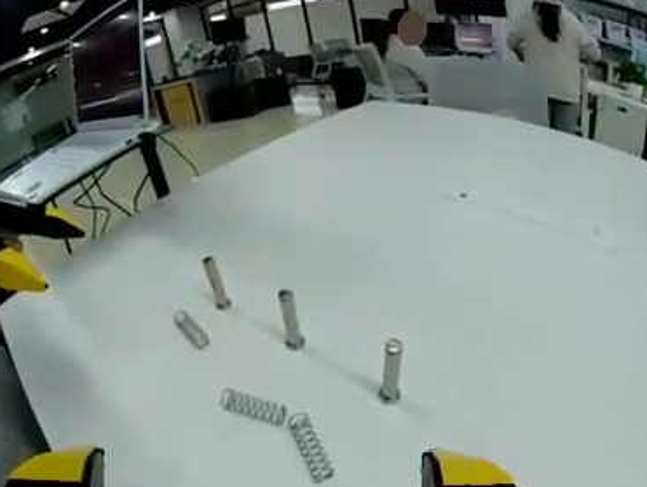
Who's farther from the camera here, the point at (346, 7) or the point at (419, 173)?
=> Checking the point at (346, 7) against the point at (419, 173), the farther from the camera turns out to be the point at (346, 7).
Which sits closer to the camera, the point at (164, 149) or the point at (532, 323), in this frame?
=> From the camera's viewpoint, the closer of the point at (164, 149) and the point at (532, 323) is the point at (532, 323).
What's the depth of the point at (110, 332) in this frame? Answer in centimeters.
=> The point at (110, 332) lies at roughly 35 cm from the camera.
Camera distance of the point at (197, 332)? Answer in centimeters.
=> The point at (197, 332) has a depth from the camera of 33 cm.
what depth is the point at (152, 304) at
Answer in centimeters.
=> From where the picture was taken, the point at (152, 304) is about 38 cm away.
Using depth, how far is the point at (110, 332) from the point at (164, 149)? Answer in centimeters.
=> The vector from the point at (110, 332) to the point at (164, 149) has a length of 425 cm.
